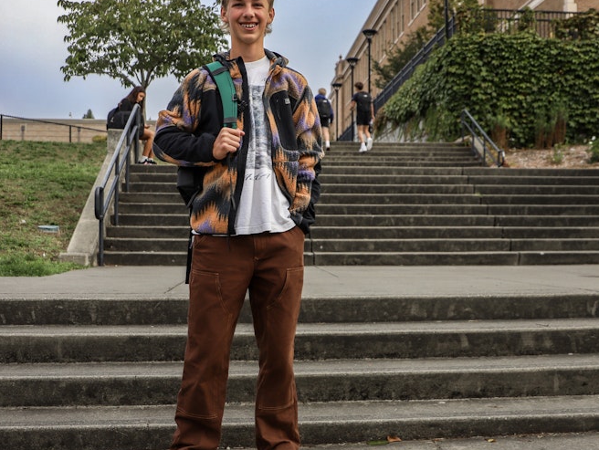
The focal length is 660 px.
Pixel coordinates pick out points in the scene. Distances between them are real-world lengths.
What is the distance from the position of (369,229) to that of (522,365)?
509 centimetres

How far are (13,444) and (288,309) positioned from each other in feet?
5.19

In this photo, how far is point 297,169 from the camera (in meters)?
2.76

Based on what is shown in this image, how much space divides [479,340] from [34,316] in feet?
9.43

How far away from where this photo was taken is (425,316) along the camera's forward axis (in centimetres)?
453

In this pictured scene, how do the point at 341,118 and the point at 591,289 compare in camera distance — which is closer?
the point at 591,289

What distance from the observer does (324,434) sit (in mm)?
3330

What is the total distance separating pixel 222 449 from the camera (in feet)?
10.6

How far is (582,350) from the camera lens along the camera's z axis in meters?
4.26

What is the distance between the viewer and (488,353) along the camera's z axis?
165 inches

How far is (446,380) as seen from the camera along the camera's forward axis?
3790mm

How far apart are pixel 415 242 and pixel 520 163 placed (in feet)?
24.5

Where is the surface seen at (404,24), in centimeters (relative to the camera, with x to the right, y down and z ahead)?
(696, -1328, 4375)

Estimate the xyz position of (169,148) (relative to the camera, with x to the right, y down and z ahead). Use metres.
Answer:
(-0.53, -0.31, 2.65)

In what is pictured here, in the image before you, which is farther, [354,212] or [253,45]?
[354,212]

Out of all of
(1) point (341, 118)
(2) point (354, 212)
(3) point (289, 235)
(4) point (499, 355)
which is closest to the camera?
(3) point (289, 235)

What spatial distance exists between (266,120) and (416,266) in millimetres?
5410

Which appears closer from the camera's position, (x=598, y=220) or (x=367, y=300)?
(x=367, y=300)

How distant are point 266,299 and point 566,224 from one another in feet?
26.4

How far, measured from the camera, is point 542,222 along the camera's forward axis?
31.7 ft

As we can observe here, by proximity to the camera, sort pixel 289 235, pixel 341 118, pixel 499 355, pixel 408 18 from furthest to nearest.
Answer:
pixel 341 118
pixel 408 18
pixel 499 355
pixel 289 235

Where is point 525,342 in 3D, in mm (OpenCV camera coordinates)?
(1436, 750, 4211)

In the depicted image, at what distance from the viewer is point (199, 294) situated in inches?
106
